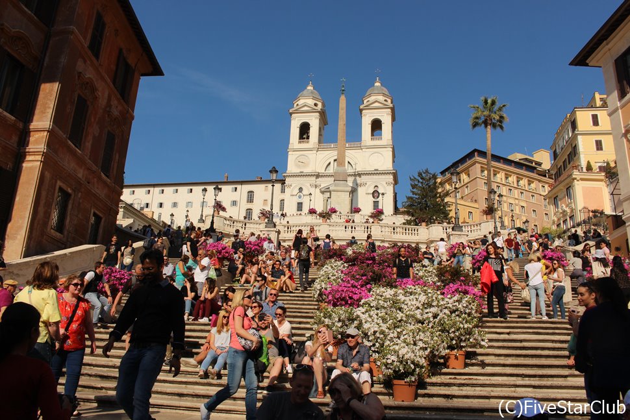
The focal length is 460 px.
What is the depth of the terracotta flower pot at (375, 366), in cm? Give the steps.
Endpoints: (370, 356), (378, 376)
Actual size ≈ 40.8 cm
Size in the image = √((378 − 370)² + (376 − 356)²) = 22 px
Depth = focal length × actual size / size in the image = 460 × 40.8 / 22 = 853.1 cm
